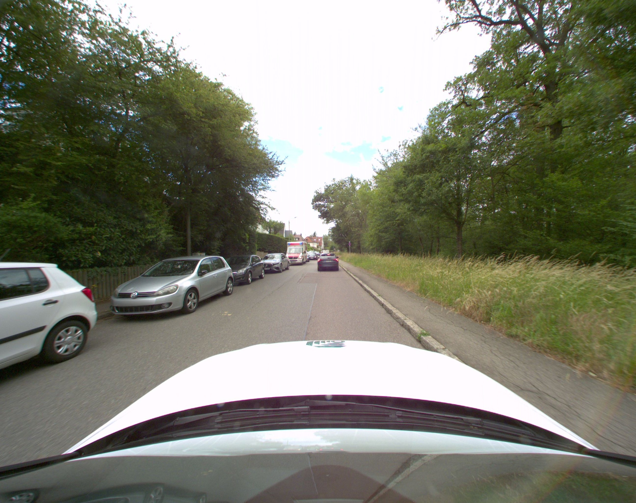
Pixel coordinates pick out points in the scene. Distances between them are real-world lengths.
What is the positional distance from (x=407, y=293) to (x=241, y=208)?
44.0ft

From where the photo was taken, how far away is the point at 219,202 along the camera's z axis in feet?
45.7

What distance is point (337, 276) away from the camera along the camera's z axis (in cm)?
1483

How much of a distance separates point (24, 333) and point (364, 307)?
6.09 meters

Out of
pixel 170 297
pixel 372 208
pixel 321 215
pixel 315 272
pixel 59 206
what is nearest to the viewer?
pixel 170 297

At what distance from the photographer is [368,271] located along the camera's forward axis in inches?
648

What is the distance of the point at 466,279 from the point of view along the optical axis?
20.0 feet

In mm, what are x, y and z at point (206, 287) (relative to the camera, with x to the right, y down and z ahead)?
(-3378, 1073, 6960)

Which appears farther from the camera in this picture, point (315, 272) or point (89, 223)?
point (315, 272)

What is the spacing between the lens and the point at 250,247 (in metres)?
21.7

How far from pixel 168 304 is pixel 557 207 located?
42.2 feet

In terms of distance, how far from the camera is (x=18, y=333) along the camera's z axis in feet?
9.61

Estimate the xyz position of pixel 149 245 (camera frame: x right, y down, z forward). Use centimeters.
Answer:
(-701, -17, 964)

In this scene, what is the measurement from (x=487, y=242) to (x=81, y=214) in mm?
15885

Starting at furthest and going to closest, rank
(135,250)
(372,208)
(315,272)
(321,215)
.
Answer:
(321,215)
(372,208)
(315,272)
(135,250)

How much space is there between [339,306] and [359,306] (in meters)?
0.55

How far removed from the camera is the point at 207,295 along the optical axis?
6993 mm

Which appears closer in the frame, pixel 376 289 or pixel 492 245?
pixel 376 289

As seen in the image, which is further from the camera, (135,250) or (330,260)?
(330,260)

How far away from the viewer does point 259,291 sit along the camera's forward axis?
9252 mm

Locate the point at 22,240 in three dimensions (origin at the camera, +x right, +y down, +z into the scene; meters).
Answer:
(-6.84, -0.21, 5.43)

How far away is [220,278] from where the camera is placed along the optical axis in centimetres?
797

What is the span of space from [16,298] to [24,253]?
388 centimetres
